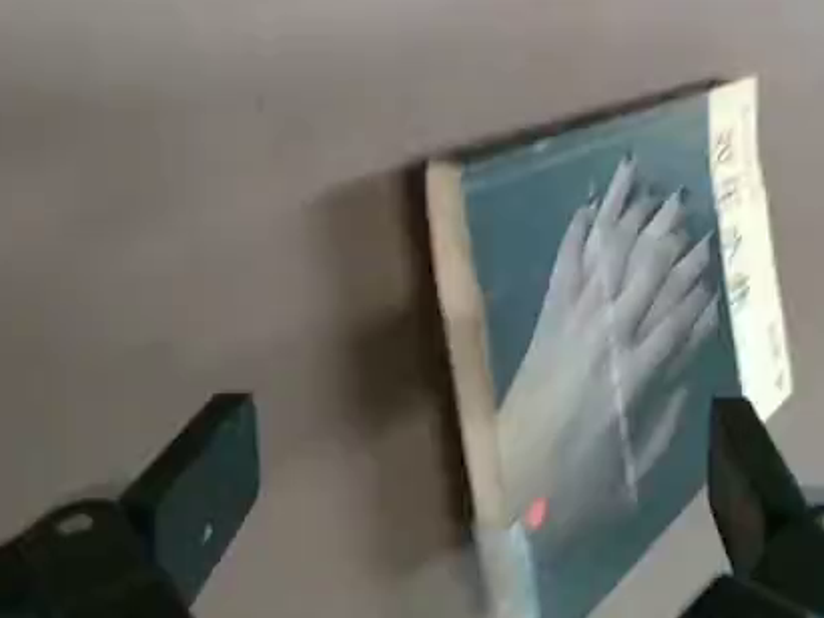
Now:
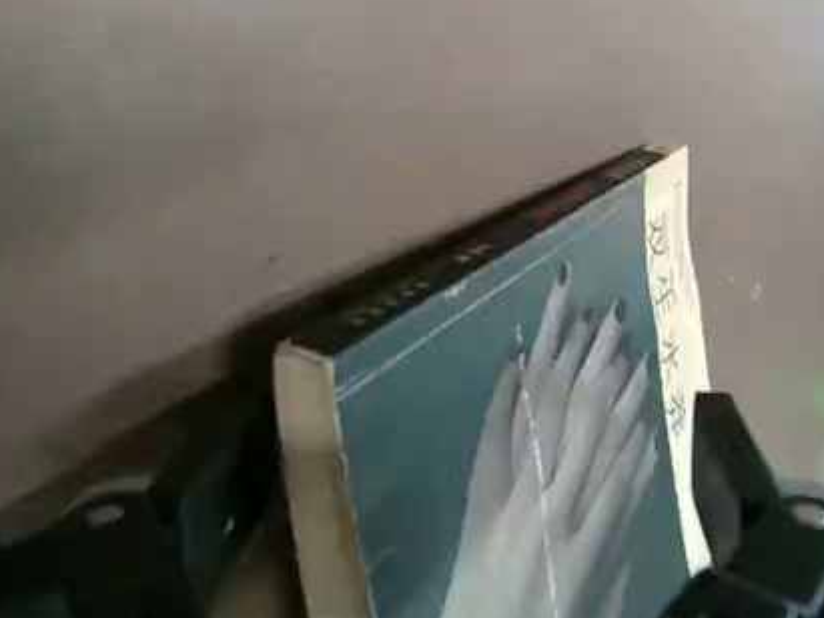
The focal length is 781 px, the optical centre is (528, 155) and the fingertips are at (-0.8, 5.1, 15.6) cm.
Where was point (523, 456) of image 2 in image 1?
[592, 272]
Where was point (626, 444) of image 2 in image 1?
[686, 298]
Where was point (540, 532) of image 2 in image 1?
[605, 331]
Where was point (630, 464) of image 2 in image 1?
[689, 314]
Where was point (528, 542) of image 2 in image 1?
[593, 334]
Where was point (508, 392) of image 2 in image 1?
[582, 224]
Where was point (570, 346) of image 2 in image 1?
[635, 209]
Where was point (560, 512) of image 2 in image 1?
[624, 325]
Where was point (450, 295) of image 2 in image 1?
[538, 149]
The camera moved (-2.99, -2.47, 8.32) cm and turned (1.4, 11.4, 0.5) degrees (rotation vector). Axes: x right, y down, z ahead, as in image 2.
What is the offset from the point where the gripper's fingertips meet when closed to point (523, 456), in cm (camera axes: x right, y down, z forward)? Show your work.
Match in image 1: (592, 272)
Lens distortion: small
Without the rotation = (592, 272) rotated by (-1.4, -11.4, -0.5) degrees = (437, 292)
Shift in y = 292 - 456 = -164 px
Pixels from centre = 292 - 155 = 137 px
Depth = (focal length · move down - pixels from centre · move ahead) / shift = (781 · (-2.47) - 137 · 8.32) / (-164) = (-1929.07 - 1139.84) / (-164) = -3068.91 / (-164) = 18.7 cm
Right of the camera = (x - centre x) · depth / focal length = (523 - 528) · 18.7 / 781 = -0.1 cm
Down from the camera = (y - centre y) · depth / focal length = (456 - 155) · 18.7 / 781 = 7.2 cm
From the fingertips = (right, down, depth) - fingertips = (-0.1, 7.2, 18.7) - (-0.8, 5.1, 15.6) = (0.7, 2.1, 3.1) cm
Is that point where the fingertips would close? no
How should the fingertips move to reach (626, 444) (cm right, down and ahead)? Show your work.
Match in image 1: (686, 298)
Lens distortion: small
Without the rotation = (686, 298) rotated by (-1.4, -11.4, -0.5) degrees = (530, 314)
Shift in y = 314 - 444 = -130 px
Pixels from centre = 314 - 155 = 159 px
Depth = (focal length · move down - pixels from centre · move ahead) / shift = (781 · (-2.47) - 159 · 8.32) / (-130) = (-1929.07 - 1322.88) / (-130) = -3251.95 / (-130) = 25.0 cm
Right of the camera = (x - centre x) · depth / focal length = (626 - 528) · 25.0 / 781 = 3.1 cm
Down from the camera = (y - centre y) · depth / focal length = (444 - 155) · 25.0 / 781 = 9.3 cm
From the fingertips = (right, down, depth) - fingertips = (3.1, 9.3, 25.0) - (-0.8, 5.1, 15.6) = (3.9, 4.2, 9.4) cm
Is that point where the fingertips would close? no
